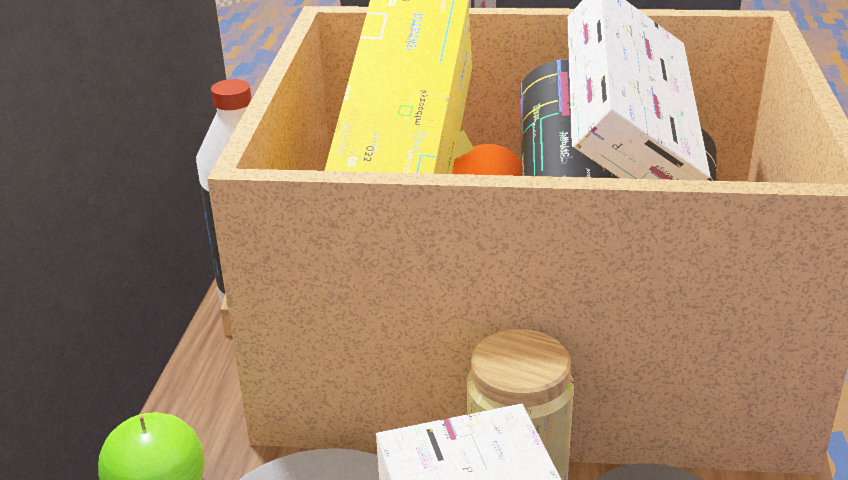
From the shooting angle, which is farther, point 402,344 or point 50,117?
point 50,117

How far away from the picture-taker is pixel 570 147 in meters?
0.741

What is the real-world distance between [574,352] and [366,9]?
362 mm

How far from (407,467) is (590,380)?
272 millimetres

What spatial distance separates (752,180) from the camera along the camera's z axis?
89.3 cm

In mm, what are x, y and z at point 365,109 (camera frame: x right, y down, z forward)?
(-40, -88, 702)

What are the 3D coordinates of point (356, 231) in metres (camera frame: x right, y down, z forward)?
(-0.042, -0.005, 0.641)

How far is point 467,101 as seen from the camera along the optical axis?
0.900 meters

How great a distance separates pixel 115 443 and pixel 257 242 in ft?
0.531

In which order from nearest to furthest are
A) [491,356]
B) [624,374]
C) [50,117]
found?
[491,356], [624,374], [50,117]

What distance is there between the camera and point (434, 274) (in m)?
0.653

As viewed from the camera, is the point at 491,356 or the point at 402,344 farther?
the point at 402,344

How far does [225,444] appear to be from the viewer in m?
0.751

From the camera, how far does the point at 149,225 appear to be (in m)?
1.262

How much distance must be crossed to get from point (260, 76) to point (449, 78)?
9.995 ft

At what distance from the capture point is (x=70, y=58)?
1043 millimetres

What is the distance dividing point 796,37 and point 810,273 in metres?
0.250

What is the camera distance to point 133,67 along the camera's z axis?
1191 millimetres

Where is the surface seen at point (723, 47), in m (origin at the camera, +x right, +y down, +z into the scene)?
(0.245, -0.158, 0.850)

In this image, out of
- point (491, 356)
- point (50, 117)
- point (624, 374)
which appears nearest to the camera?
point (491, 356)

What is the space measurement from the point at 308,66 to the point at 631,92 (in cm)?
27.7

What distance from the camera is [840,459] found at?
202.4 centimetres
